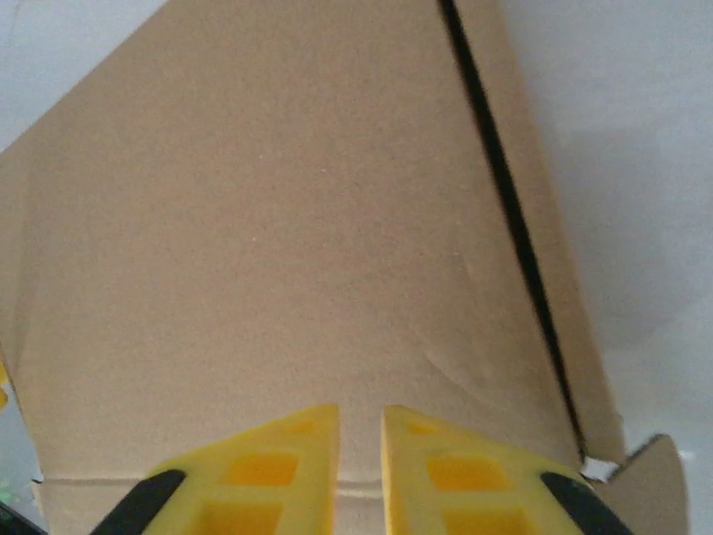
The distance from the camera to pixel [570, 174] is 13.9 centimetres.
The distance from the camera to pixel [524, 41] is 13.8 centimetres.
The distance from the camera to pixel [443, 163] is 14.3 centimetres.
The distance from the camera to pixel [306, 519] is 5.5 centimetres.
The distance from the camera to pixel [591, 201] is 13.8 centimetres.
